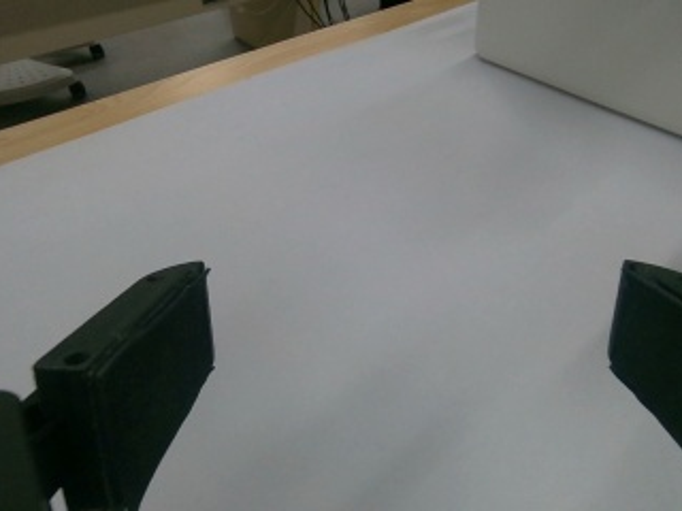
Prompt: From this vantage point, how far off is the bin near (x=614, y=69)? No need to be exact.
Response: 34cm

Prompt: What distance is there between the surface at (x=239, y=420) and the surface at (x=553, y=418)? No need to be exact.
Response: 13cm

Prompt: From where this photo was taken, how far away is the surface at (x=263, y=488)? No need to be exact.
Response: 18cm

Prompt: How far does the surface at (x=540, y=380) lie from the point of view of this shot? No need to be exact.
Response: 20cm

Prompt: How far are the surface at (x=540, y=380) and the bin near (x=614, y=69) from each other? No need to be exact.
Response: 26cm

